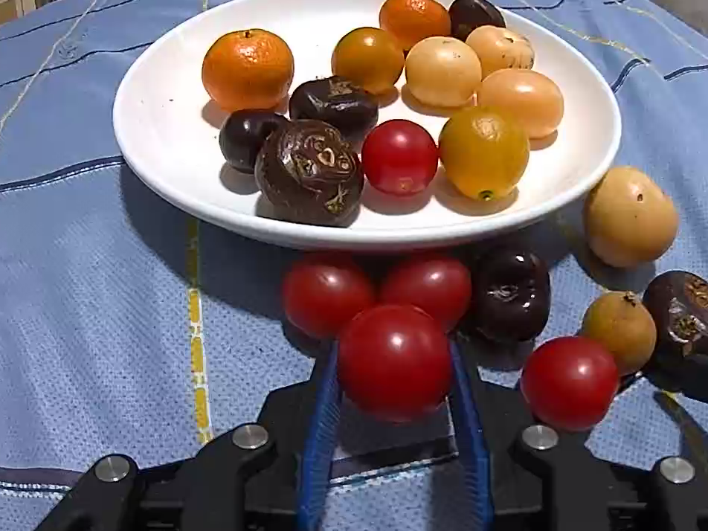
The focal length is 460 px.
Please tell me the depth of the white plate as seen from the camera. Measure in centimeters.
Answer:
Somewhere near 20.1 centimeters.
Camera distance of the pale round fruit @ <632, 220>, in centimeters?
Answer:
Around 15.6 centimeters.
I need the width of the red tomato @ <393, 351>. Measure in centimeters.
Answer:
Just about 2.8 centimeters.
